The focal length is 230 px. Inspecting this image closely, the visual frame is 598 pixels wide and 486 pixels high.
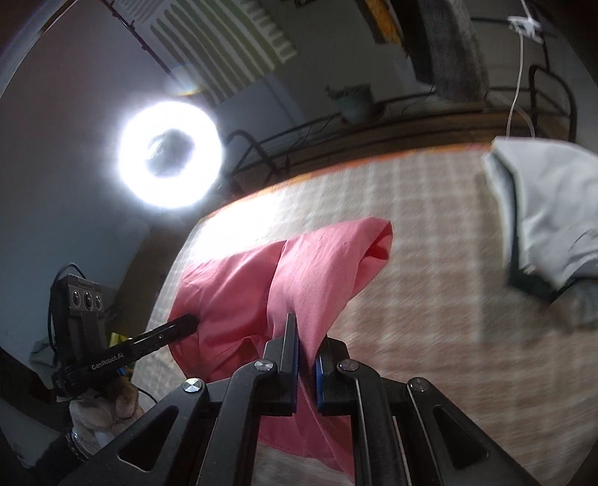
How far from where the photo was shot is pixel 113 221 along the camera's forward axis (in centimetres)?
185.2

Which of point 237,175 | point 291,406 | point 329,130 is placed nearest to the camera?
point 291,406

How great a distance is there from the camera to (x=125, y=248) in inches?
78.82

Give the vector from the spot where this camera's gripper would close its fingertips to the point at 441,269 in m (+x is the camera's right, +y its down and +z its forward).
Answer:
(0.150, -0.026, 0.087)

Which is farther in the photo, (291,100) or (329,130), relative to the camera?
(291,100)

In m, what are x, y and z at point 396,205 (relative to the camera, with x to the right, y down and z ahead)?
(0.132, -0.075, 0.293)

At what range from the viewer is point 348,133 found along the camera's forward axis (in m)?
0.708

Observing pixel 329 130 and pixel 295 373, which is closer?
pixel 295 373

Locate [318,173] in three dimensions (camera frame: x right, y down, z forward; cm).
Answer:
(3.6, -17.1, 43.8)

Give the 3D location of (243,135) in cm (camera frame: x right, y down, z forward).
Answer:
(-28.5, -61.5, 100.0)

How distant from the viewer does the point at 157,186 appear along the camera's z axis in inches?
19.12

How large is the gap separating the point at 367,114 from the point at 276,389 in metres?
0.819

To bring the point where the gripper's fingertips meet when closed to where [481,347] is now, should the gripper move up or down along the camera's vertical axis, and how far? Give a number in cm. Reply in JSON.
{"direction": "down", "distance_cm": 4.5}

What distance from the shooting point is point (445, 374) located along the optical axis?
0.162m

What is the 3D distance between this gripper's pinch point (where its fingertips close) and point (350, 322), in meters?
0.127

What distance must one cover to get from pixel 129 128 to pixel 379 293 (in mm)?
607

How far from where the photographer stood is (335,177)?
39.9 cm

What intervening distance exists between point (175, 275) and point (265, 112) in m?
1.148

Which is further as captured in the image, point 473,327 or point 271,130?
point 271,130

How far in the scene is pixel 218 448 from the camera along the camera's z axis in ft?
0.130

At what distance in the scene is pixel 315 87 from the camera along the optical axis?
3.342 ft

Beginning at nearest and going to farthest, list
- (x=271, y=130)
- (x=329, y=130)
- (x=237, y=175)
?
(x=329, y=130) < (x=237, y=175) < (x=271, y=130)

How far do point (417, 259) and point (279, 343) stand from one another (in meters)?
0.201

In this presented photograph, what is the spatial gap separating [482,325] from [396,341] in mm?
91

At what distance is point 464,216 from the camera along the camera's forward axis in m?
0.228

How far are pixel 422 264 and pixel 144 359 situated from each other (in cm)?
64.5

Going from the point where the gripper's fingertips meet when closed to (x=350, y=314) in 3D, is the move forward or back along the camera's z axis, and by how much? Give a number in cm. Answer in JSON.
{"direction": "forward", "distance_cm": 11.7}
